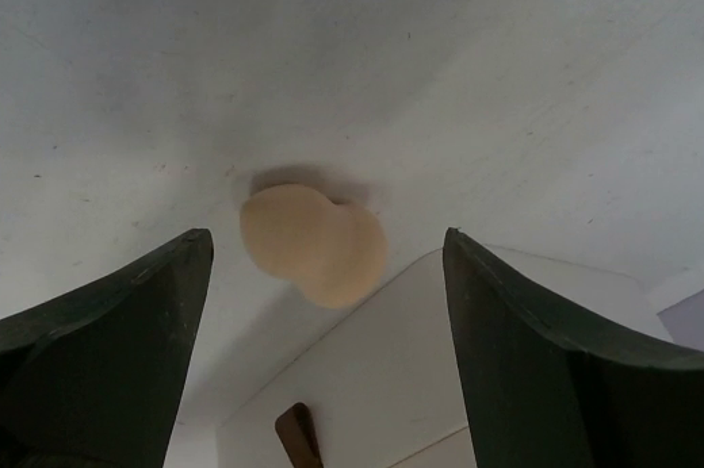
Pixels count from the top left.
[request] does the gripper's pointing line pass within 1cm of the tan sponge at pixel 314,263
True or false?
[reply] false
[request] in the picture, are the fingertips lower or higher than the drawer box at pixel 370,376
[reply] In the picture, the fingertips appear higher than the drawer box at pixel 370,376.
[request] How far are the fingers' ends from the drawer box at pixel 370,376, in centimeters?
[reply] The drawer box at pixel 370,376 is located 14.0cm from the end effector's fingertips.
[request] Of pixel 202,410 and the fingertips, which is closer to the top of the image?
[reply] The fingertips are closer to the top edge than pixel 202,410.
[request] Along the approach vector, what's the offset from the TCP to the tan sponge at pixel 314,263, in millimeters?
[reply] The approach-axis offset between the TCP and the tan sponge at pixel 314,263 is 6mm.
